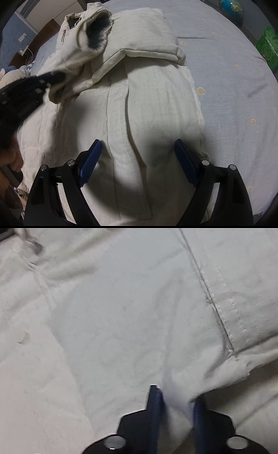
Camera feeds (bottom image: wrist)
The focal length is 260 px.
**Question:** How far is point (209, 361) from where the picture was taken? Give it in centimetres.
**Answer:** 10.9 cm from the camera.

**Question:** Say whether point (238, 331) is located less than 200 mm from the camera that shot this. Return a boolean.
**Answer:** True

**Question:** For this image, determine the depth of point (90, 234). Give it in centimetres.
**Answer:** Close to 26.5 cm.

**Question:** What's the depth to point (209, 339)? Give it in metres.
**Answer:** That's 0.111 m.

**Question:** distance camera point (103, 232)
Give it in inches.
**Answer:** Looks like 10.4 in.

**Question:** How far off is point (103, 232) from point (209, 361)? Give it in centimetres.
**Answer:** Just about 21.3 cm.

